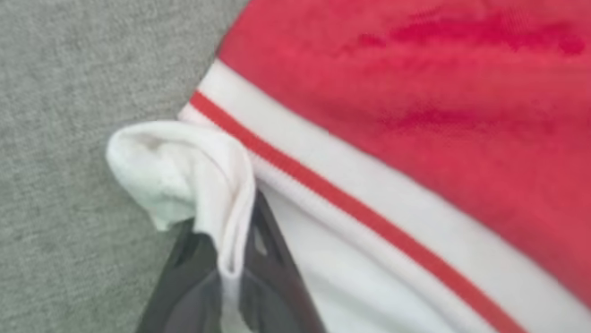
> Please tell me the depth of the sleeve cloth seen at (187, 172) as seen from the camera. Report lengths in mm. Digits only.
87
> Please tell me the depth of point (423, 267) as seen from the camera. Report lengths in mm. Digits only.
95
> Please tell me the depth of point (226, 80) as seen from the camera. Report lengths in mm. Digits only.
97
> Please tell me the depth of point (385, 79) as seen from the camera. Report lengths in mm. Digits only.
96
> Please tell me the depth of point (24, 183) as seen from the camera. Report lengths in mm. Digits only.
85
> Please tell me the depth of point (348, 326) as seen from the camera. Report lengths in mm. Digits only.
95
